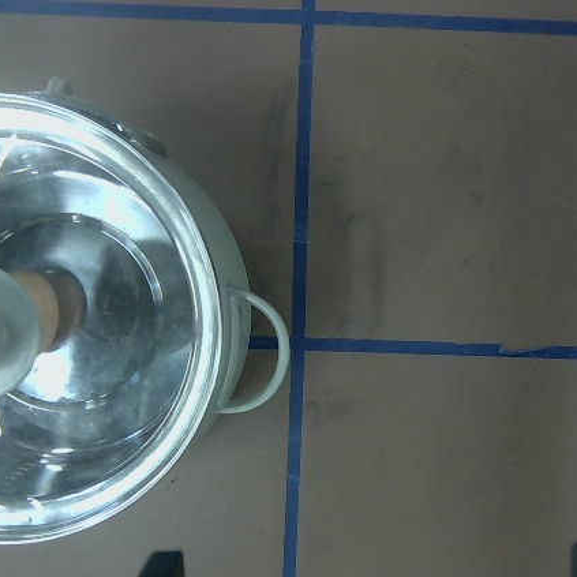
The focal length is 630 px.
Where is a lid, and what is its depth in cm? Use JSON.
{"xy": [11, 183], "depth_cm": 38.8}
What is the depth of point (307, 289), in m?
0.472
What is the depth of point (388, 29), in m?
0.457
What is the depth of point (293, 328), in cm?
47.5
